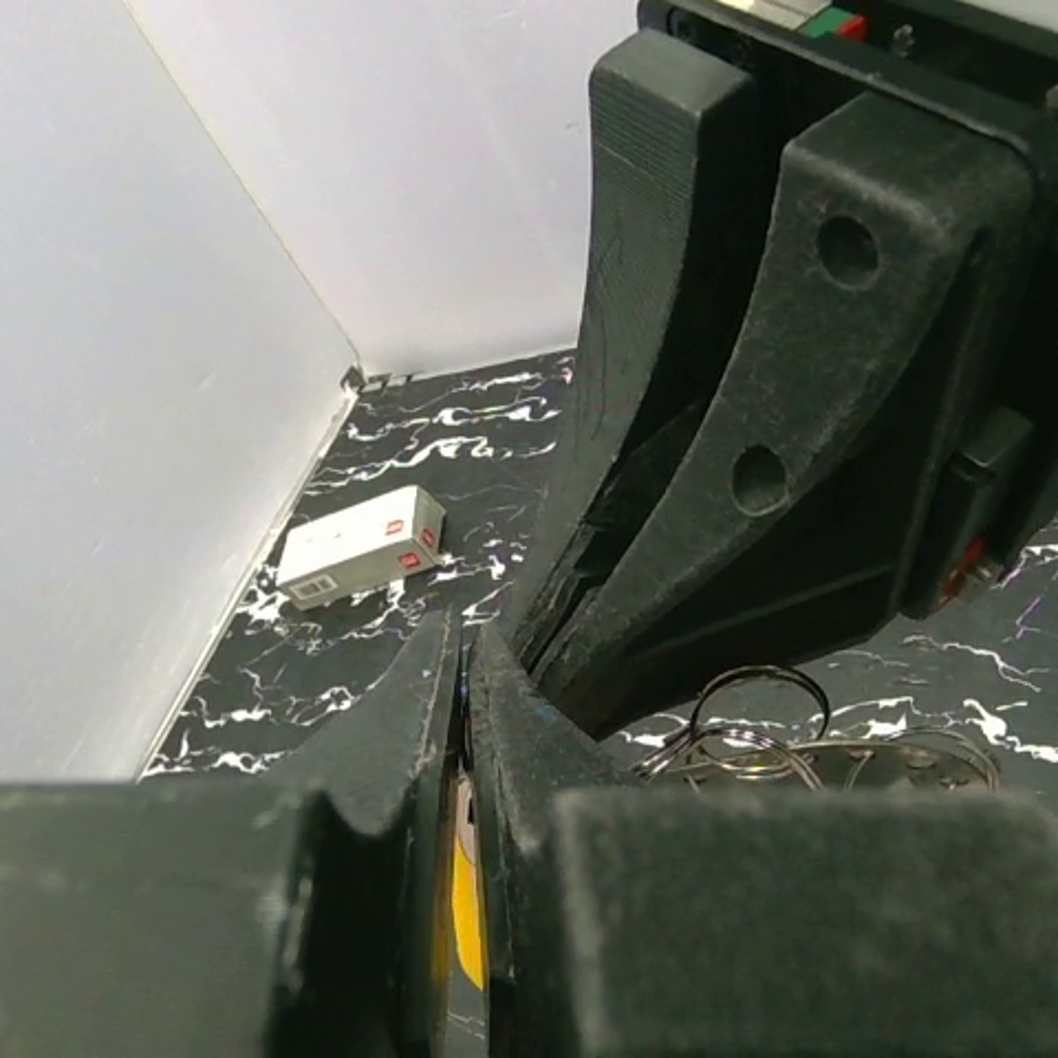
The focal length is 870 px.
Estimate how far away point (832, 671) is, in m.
0.40
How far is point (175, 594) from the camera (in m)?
0.67
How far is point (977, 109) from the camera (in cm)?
8.6
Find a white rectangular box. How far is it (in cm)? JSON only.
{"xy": [380, 541], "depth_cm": 58.2}
